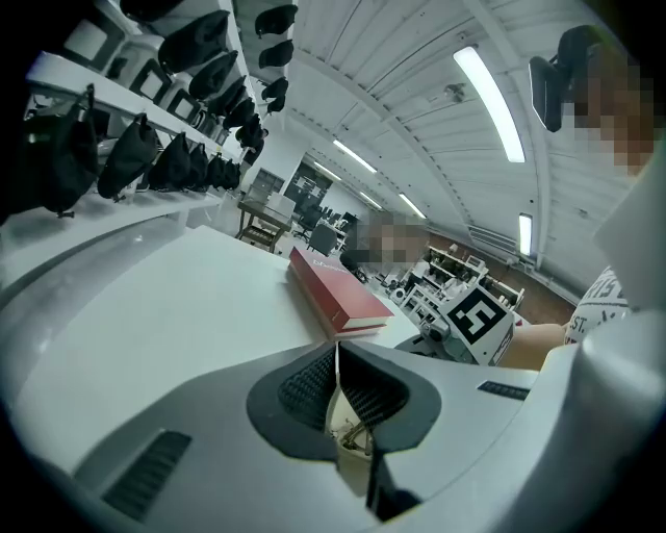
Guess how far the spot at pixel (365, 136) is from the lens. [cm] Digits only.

274

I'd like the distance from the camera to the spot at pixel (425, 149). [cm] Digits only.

216

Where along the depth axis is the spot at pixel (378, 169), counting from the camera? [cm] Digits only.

394

